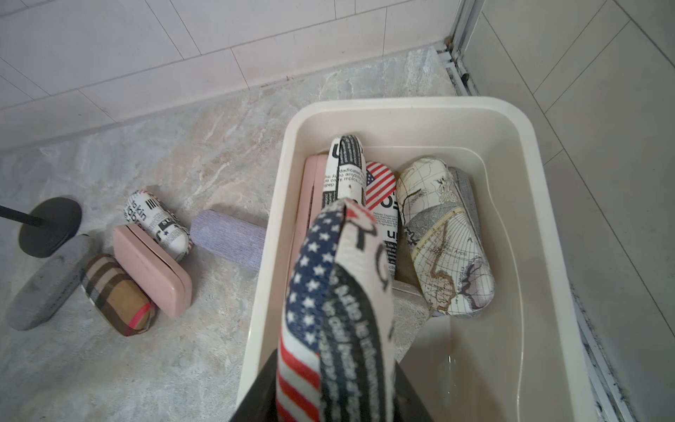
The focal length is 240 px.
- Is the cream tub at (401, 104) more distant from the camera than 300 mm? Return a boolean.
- False
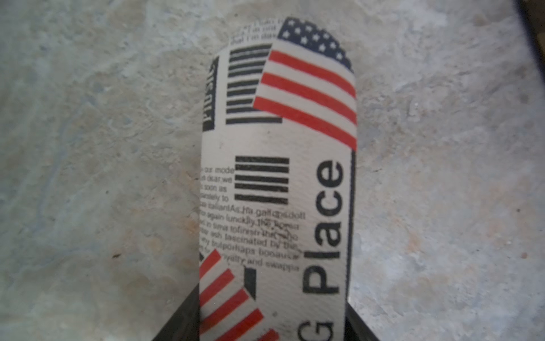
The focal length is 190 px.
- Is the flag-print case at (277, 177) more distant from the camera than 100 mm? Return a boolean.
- False
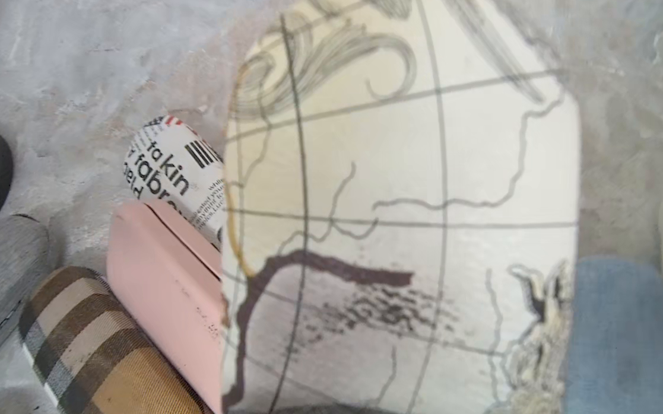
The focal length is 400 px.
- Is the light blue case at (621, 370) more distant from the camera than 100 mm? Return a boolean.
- True
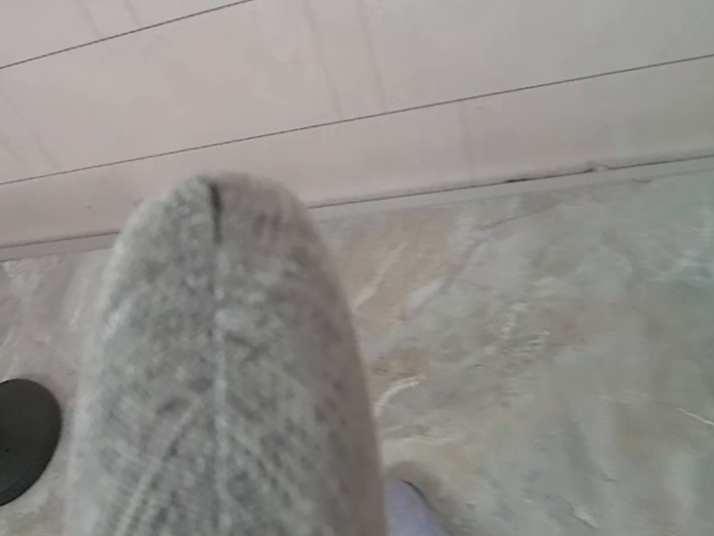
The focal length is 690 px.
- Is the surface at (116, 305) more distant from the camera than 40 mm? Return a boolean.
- True
